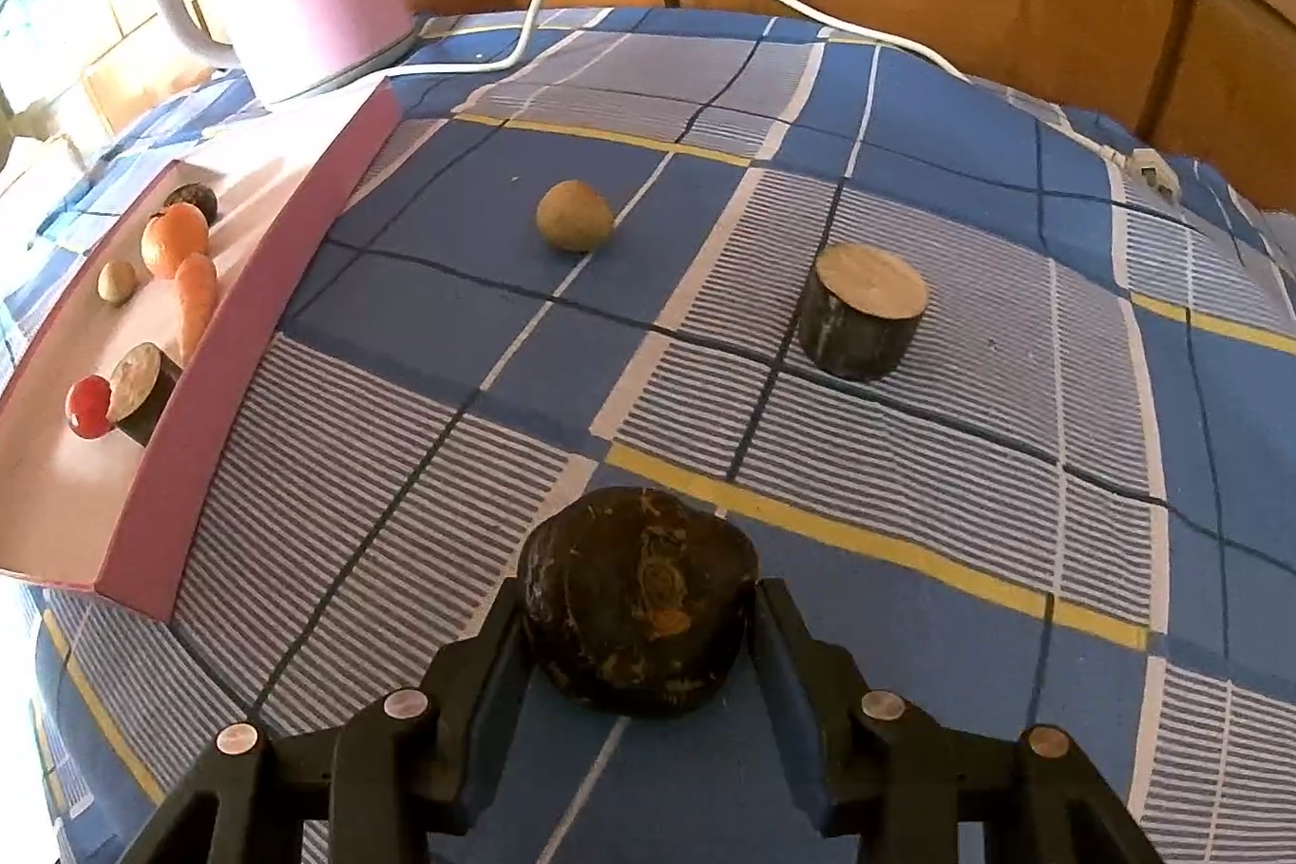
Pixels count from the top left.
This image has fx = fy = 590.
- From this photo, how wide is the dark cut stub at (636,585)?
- About 0.045m, judging by the image.
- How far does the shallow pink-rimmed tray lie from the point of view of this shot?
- About 0.276m.
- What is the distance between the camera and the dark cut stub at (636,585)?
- 0.104m, roughly.
